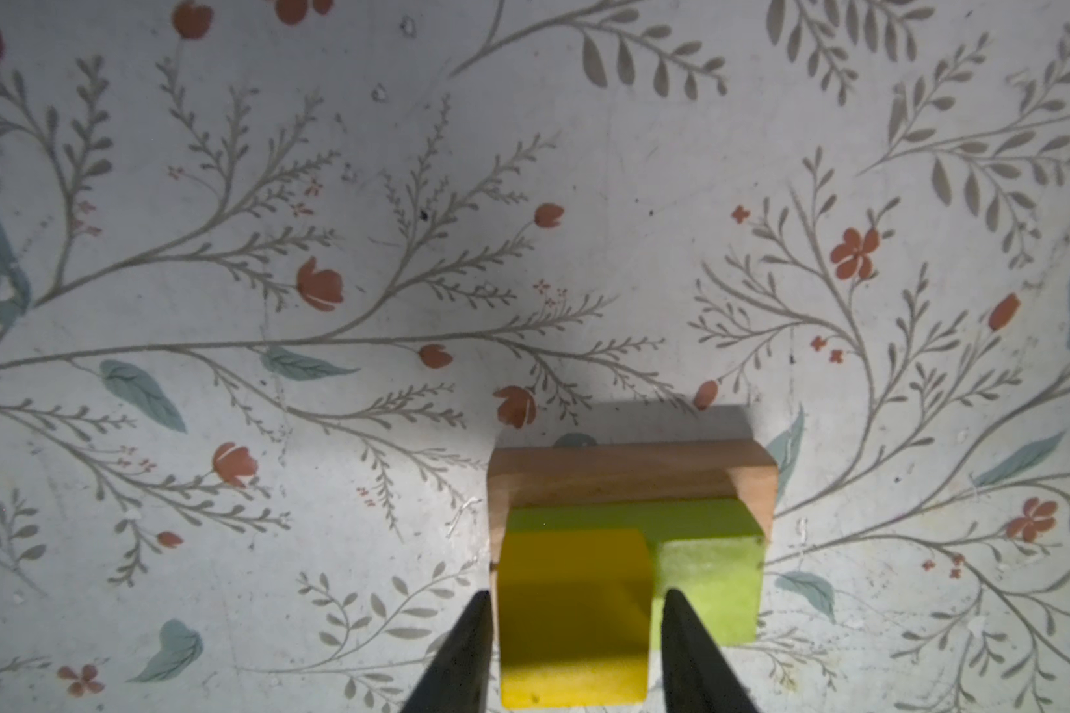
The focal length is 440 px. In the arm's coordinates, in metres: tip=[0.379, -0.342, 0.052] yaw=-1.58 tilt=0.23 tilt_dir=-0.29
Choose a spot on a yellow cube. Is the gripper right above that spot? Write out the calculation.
Yellow cube: pixel (573, 619)
Spot straight below the gripper: (572, 621)
Offset right in the image ≈ 0.000 m
Offset up in the image ≈ 0.007 m
Image right, in the arm's axes = (cos(yaw), sin(yaw)) = (cos(-1.58), sin(-1.58)) = (-0.009, -1.000)
Image up, in the arm's axes = (-sin(yaw), cos(yaw)) = (1.000, -0.009)
Move = offset right × image right + offset up × image up = 0.000 × (-0.009, -1.000) + 0.007 × (1.000, -0.009) = (0.007, 0.000) m
Goal = tip + move = (0.379, -0.342) + (0.007, 0.000) = (0.386, -0.342) m
Length of the move = √(0.007² + 0.000²) = 0.007 m
Lined up (within 0.02 m)? 0.007 < 0.02, so yes
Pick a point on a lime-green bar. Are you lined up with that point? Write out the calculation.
Lime-green bar: pixel (707, 570)
Spot straight below the gripper: (572, 621)
Offset right in the image ≈ 0.032 m
Offset up in the image ≈ 0.005 m
Image right, in the arm's axes = (cos(yaw), sin(yaw)) = (cos(-1.58), sin(-1.58)) = (-0.009, -1.000)
Image up, in the arm's axes = (-sin(yaw), cos(yaw)) = (1.000, -0.009)
Move = offset right × image right + offset up × image up = 0.032 × (-0.009, -1.000) + 0.005 × (1.000, -0.009) = (0.005, -0.032) m
Goal = tip + move = (0.379, -0.342) + (0.005, -0.032) = (0.384, -0.374) m
Length of the move = √(0.005² + (-0.032)²) = 0.032 m
Lined up (within 0.02 m)? 0.032 ≥ 0.02, so no
